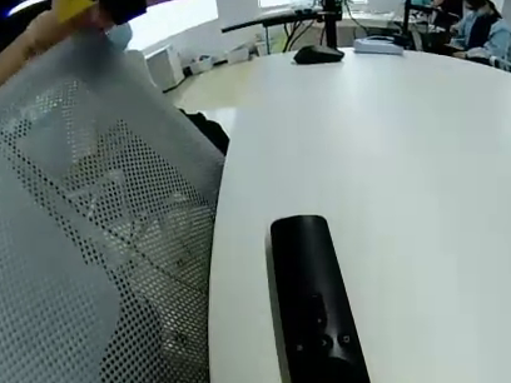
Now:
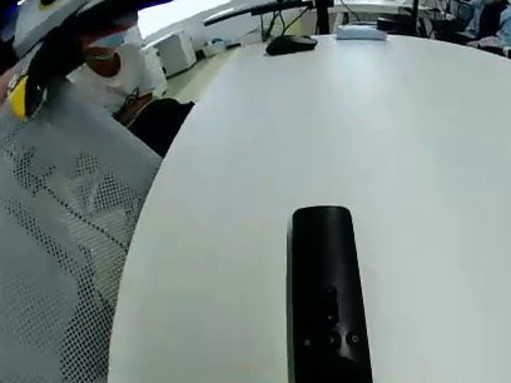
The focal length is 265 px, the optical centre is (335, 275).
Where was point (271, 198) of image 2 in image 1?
[381, 192]
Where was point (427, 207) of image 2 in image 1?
[505, 204]
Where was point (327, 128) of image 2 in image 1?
[401, 134]
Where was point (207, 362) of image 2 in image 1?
[367, 351]
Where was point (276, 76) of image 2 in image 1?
[320, 84]
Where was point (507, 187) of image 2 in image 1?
out of view
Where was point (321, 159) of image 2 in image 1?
[410, 161]
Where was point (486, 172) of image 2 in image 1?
out of view
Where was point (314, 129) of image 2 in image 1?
[390, 134]
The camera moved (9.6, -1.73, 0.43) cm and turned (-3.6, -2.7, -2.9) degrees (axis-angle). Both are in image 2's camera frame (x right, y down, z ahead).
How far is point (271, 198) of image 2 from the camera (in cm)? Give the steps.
In image 1: (381, 192)
Lens distortion: small
Without the rotation = (381, 192) rotated by (3.6, 2.7, 2.9) degrees = (400, 175)
Parallax in x = 400 - 271 = 129 px
Pixels from centre = 400 - 335 = 65 px
Depth = (focal length × move right - pixels from centre × move ahead) / parallax = (265 × 9.6 - 65 × 0.43) / 129 = (2544 - 27.95) / 129 = 2516.05 / 129 = 19.5 cm
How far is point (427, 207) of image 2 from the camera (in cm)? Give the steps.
In image 1: (505, 204)
Lens distortion: too large to triangulate
Depth ≈ 17.7 cm
